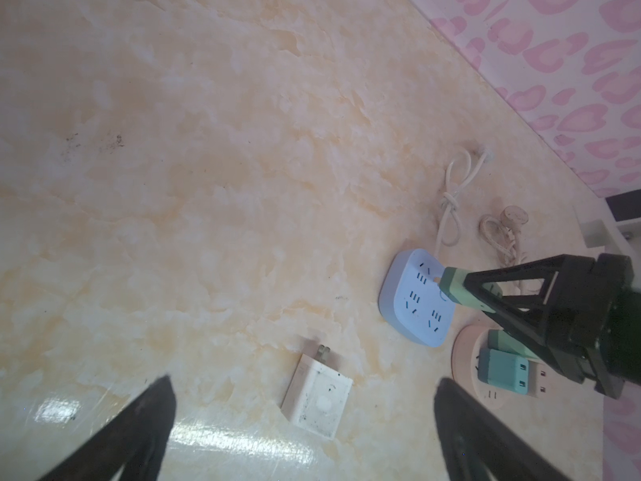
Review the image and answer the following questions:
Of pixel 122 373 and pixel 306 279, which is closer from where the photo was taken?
pixel 122 373

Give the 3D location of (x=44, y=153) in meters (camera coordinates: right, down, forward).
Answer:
(-0.225, -0.066, 0.203)

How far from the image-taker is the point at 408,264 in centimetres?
34.1

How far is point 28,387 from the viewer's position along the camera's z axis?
18.2cm

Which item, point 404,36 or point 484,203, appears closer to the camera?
point 404,36

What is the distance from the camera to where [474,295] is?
0.263 m

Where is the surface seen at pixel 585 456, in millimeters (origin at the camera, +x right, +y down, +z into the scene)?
(491, 375, 538)

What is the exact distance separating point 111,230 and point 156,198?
0.146 feet

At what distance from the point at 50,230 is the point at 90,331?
8.2 centimetres

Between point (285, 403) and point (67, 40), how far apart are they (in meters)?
0.369

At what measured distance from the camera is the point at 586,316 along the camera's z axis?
7.36 inches

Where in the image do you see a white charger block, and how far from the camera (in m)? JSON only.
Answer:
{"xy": [316, 396], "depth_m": 0.259}

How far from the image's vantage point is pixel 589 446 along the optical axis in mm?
549

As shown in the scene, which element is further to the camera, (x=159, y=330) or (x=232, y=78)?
(x=232, y=78)

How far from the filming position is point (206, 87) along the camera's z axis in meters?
0.274

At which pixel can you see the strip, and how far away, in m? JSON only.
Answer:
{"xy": [414, 300], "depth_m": 0.337}

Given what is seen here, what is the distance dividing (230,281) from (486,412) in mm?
229

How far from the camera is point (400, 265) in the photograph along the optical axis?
1.135 feet

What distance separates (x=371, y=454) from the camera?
31.6 cm
